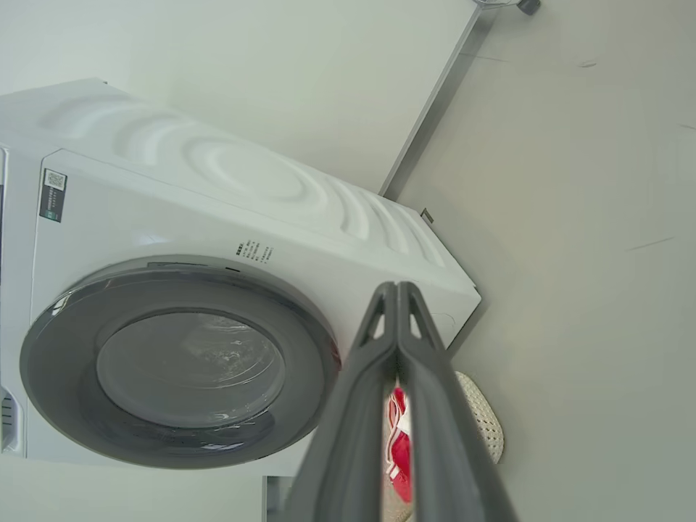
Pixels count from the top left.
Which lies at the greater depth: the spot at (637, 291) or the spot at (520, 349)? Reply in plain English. I think the spot at (520, 349).
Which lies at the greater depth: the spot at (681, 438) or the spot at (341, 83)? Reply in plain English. I think the spot at (341, 83).
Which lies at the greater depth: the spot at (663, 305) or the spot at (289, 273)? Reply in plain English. I think the spot at (289, 273).
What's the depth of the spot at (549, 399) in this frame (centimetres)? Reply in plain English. Depth: 46.8 cm.
